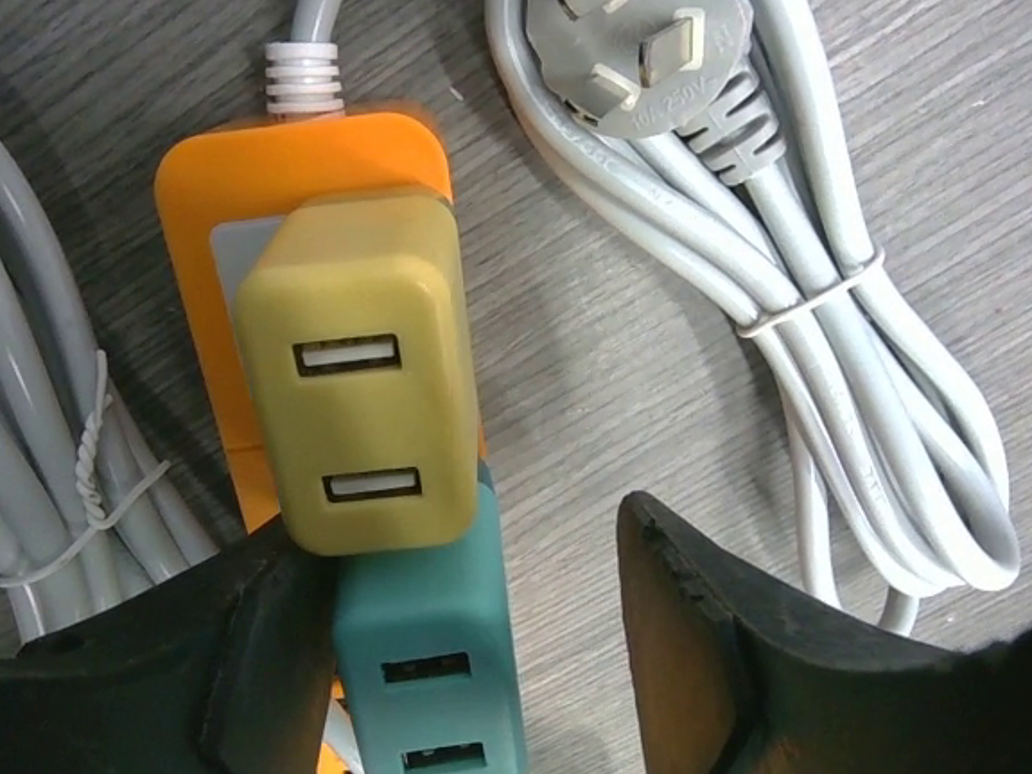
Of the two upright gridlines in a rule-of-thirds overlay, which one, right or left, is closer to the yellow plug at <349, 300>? left
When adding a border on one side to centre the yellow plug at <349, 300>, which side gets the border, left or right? left
